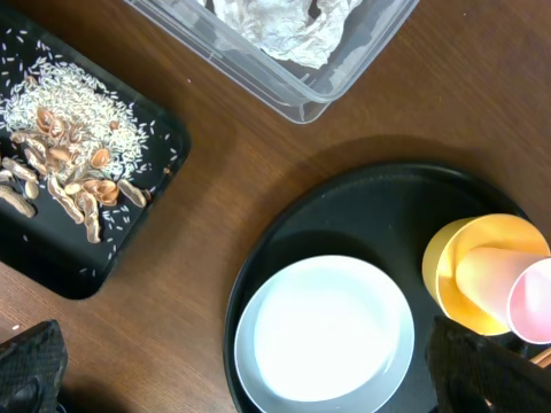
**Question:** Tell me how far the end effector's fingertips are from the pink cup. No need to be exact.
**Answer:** Approximately 327 millimeters

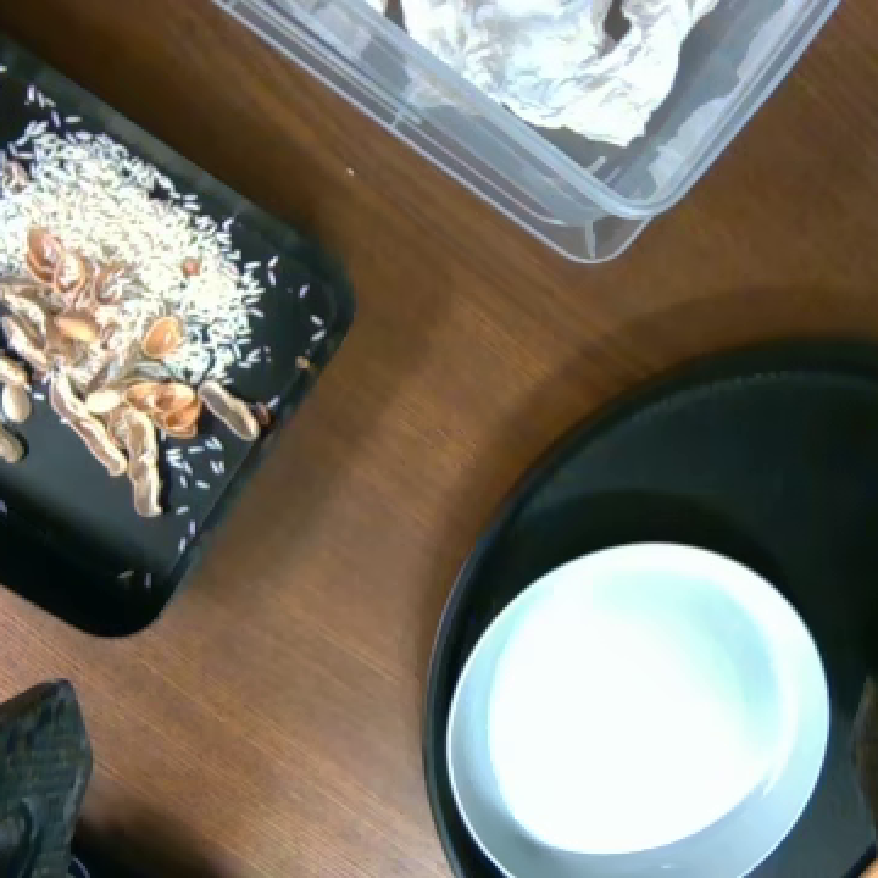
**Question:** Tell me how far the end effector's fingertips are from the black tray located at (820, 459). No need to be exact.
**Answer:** Approximately 341 millimeters

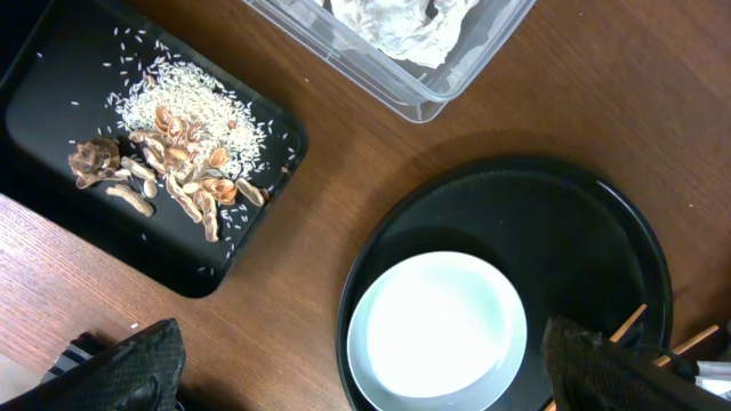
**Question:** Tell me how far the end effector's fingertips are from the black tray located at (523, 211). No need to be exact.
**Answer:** Approximately 338 millimeters

